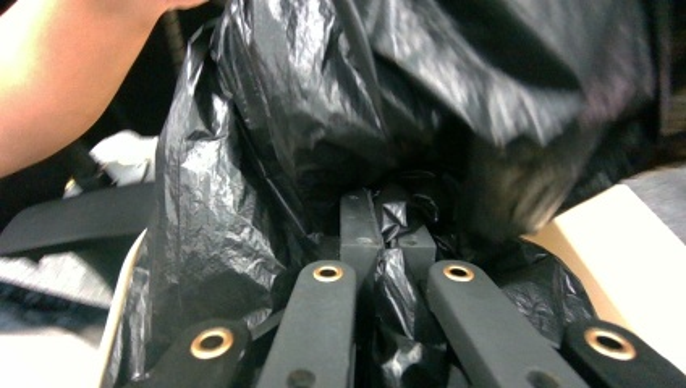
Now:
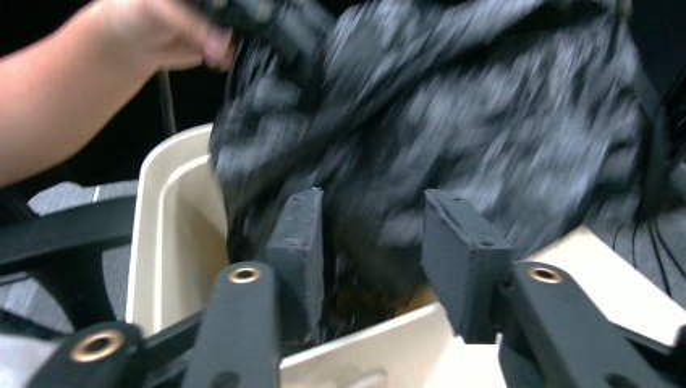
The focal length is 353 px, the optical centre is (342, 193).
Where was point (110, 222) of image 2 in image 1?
[145, 211]
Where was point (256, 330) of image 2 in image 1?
on the gripper
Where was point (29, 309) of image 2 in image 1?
hidden
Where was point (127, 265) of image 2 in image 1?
hidden
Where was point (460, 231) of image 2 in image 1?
moved
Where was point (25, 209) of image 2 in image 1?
[86, 157]
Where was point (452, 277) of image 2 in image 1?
on the gripper
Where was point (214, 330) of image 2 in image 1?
on the gripper
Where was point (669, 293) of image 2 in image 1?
out of view
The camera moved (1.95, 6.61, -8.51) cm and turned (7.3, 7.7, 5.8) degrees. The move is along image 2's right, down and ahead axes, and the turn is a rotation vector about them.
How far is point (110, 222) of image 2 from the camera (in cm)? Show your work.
Same point in image 1: (145, 211)
Lens distortion: small
Corrected for the turn = (145, 211) rotated by (-7.3, -7.7, -5.8) degrees = (78, 285)
Shift in y = 285 - 222 = 63 px
Pixels from centre = 285 - 193 = 92 px
Depth = (focal length * move down - pixels from centre * move ahead) / shift = (353 * 6.61 - 92 * (-8.51)) / 63 = (2333.33 - (-782.92)) / 63 = 3116.25 / 63 = 49.5 cm
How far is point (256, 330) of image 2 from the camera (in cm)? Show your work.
Same point in image 1: it moves with the camera, so can't triangulate
Depth by eye: about 5.9 cm
